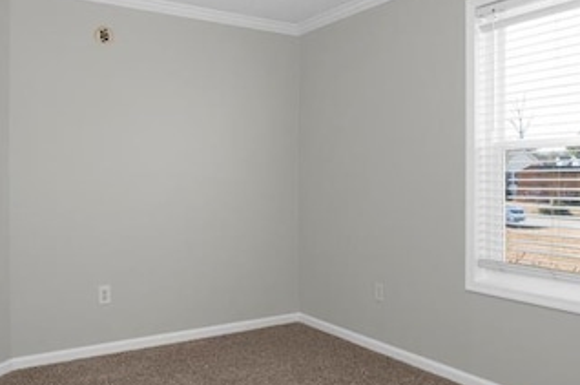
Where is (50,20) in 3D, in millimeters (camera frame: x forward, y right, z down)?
(3633, -1581, -1129)

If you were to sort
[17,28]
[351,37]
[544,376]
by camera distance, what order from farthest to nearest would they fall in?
[351,37]
[17,28]
[544,376]

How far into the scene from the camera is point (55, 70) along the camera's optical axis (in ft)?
12.0

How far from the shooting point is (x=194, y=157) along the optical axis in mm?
4264

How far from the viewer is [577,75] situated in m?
2.84

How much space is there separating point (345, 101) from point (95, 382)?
2.59 metres

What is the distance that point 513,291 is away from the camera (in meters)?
3.10

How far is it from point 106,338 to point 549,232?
2.93 meters

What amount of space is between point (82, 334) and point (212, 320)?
38.8 inches

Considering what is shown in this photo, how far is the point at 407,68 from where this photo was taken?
12.2ft

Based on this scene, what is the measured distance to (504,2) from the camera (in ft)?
10.2

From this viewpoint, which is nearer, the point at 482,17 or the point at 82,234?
the point at 482,17

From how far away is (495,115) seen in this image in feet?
10.6

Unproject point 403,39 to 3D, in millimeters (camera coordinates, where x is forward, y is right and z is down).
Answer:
(3733, 754, -1019)

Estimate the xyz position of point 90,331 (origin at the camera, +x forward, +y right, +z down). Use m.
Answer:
(3.84, -1.38, 0.96)

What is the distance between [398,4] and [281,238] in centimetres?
205

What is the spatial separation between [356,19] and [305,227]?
5.57 feet

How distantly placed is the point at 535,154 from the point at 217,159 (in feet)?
7.56

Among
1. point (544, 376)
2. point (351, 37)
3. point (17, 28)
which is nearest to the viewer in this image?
point (544, 376)

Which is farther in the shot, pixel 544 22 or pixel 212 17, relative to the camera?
pixel 212 17

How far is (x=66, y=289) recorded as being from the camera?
3.75 metres

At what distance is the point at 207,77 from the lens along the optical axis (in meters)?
4.31
